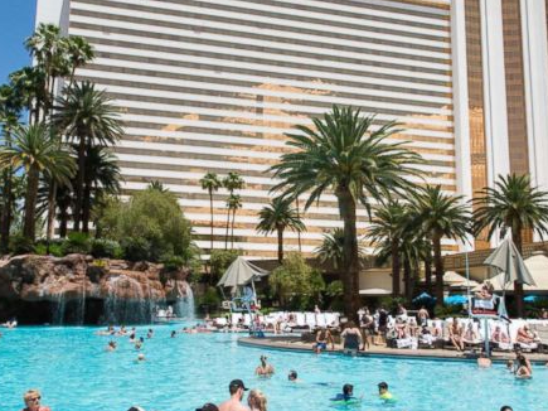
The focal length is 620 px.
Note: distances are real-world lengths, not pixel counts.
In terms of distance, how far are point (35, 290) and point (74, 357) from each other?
1763cm

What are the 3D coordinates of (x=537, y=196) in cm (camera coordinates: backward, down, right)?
(-4420, -67, 1864)

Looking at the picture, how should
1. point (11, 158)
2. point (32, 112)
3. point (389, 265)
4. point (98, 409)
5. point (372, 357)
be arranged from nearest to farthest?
1. point (98, 409)
2. point (372, 357)
3. point (11, 158)
4. point (32, 112)
5. point (389, 265)

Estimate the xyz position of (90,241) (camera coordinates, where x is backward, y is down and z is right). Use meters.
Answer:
(-45.66, 2.63, -13.55)

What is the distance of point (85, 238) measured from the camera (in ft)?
152

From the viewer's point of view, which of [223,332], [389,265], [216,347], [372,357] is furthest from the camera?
[389,265]

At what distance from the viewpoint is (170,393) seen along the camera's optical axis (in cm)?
1652

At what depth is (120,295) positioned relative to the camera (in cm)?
4283

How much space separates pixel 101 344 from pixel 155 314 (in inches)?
661

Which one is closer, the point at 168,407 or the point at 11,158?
the point at 168,407

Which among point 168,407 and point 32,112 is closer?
point 168,407

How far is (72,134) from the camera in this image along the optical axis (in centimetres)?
5230

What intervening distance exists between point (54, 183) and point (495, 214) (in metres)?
36.1

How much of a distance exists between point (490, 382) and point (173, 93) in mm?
67887

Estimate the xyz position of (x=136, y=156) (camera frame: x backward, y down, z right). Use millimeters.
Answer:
(-76332, -5963, -16895)

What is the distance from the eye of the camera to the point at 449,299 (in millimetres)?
51959

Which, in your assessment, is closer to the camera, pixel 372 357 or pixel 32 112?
pixel 372 357

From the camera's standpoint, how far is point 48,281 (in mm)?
40536

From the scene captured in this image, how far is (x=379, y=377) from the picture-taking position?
1941 cm

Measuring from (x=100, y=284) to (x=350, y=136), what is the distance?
21467 mm

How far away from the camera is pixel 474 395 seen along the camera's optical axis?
625 inches

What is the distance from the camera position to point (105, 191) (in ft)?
187

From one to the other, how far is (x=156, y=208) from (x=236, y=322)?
18.1m
